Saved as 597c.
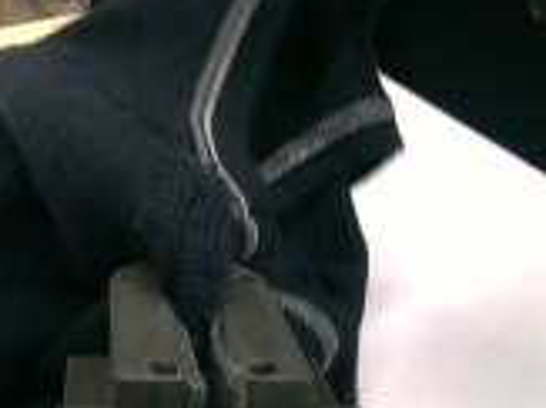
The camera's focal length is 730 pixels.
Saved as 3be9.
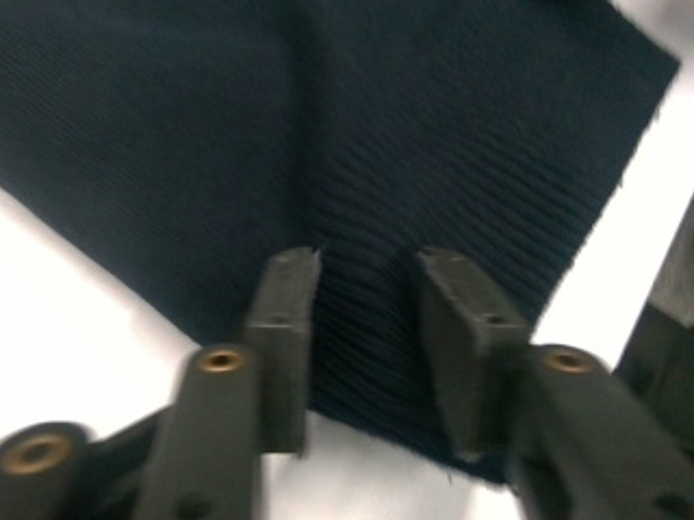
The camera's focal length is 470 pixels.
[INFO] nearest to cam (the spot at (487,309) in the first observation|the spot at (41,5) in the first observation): The spot at (487,309) in the first observation
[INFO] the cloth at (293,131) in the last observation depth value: 14.1 cm
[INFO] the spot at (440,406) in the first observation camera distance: 36.6 cm
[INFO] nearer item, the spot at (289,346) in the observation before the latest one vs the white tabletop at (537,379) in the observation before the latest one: The spot at (289,346) in the observation before the latest one
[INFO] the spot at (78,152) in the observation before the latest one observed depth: 11.8 cm
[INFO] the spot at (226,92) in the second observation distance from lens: 15.0 cm
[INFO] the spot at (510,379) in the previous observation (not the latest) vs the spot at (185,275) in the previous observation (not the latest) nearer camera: The spot at (185,275) in the previous observation (not the latest)
